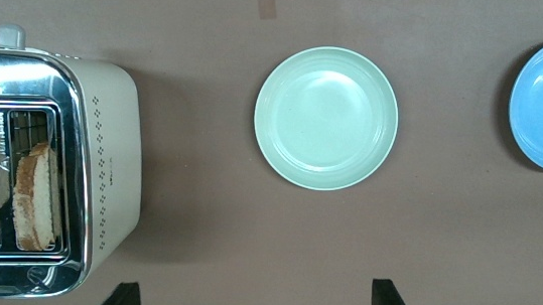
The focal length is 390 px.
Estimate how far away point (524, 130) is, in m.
0.562
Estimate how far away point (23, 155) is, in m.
0.384
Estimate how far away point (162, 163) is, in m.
0.559
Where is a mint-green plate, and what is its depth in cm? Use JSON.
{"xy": [325, 119], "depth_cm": 55.3}
